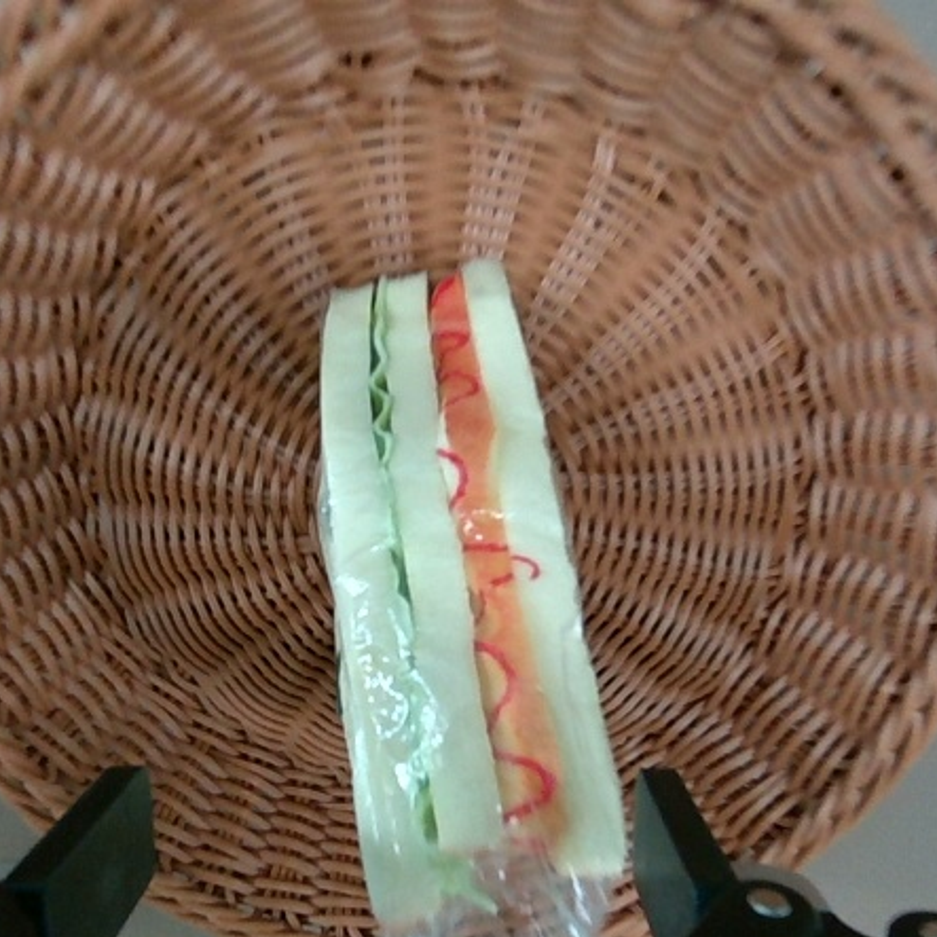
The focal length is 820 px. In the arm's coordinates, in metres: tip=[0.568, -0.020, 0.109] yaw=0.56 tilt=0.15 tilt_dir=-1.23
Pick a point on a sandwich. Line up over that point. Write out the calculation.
Sandwich: at (455, 614)
Going straight down, the gripper lands at: (399, 781)
Gap right in the picture ≈ 0.012 m
Gap up in the picture ≈ 0.032 m
Picture right, in the arm's axes = (cos(yaw), sin(yaw)) = (cos(0.56), sin(0.56)) = (0.847, 0.531)
Picture up, in the arm's axes = (-sin(yaw), cos(yaw)) = (-0.531, 0.847)
Move = gap right * picture right + gap up * picture up = 0.012 * (0.847, 0.531) + 0.032 * (-0.531, 0.847) = (-0.007, 0.033) m
Target = tip + move = (0.568, -0.020) + (-0.007, 0.033) = (0.561, 0.013) m
Length of the move = sqrt((-0.007)^2 + 0.033^2) = 0.034 m
Lined up before the move (within 0.02 m)? 0.034 >= 0.02, so no
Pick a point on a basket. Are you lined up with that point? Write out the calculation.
Basket: at (34, 424)
Going straight down, the gripper lands at: (399, 781)
Gap right in the picture ≈ -0.109 m
Gap up in the picture ≈ 0.056 m
Picture right, in the arm's axes = (cos(yaw), sin(yaw)) = (cos(0.56), sin(0.56)) = (0.847, 0.531)
Picture up, in the arm's axes = (-sin(yaw), cos(yaw)) = (-0.531, 0.847)
Move = gap right * picture right + gap up * picture up = -0.109 * (0.847, 0.531) + 0.056 * (-0.531, 0.847) = (-0.122, -0.010) m
Target = tip + move = (0.568, -0.020) + (-0.122, -0.010) = (0.446, -0.030) m
Length of the move = sqrt((-0.122)^2 + (-0.010)^2) = 0.122 m
Lined up (within 0.02 m)? 0.122 >= 0.02, so no
